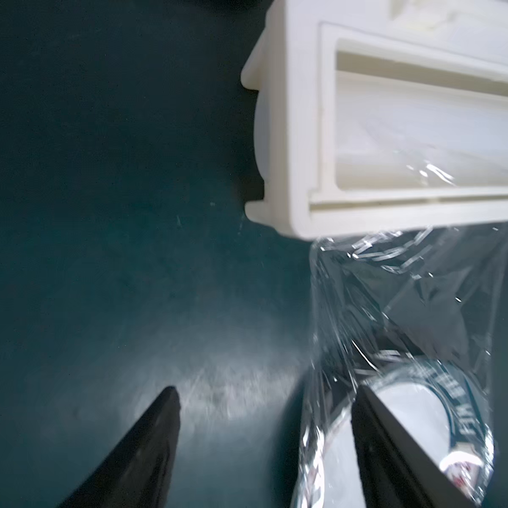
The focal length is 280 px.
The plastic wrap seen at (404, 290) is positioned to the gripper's right.
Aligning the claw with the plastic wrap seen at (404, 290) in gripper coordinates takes 11.0 cm right and 4.4 cm down.
